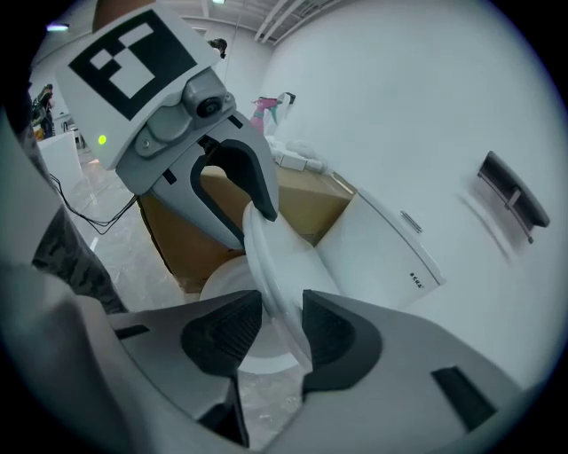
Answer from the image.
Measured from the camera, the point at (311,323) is 87 mm away.
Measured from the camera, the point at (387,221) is 303 mm away.
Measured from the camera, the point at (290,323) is 94 mm away.
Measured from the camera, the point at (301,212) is 427 mm away.
